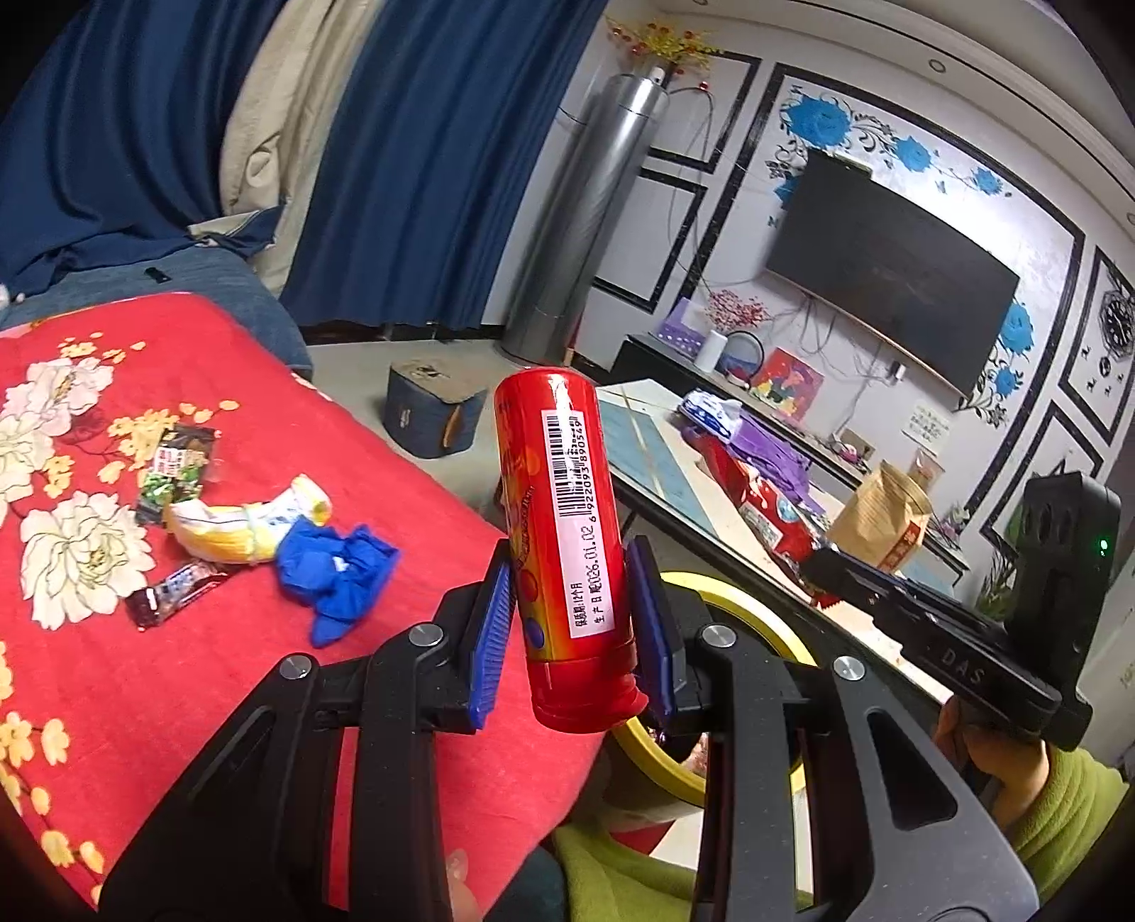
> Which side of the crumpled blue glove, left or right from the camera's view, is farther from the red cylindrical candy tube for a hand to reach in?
left
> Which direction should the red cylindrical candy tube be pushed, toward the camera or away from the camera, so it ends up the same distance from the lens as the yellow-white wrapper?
away from the camera
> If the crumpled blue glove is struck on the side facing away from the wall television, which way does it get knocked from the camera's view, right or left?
right
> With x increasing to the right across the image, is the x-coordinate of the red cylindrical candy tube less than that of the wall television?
yes
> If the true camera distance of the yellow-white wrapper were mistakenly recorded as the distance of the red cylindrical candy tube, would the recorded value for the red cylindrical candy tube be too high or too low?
too high
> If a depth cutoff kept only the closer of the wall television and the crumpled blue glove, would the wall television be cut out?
yes
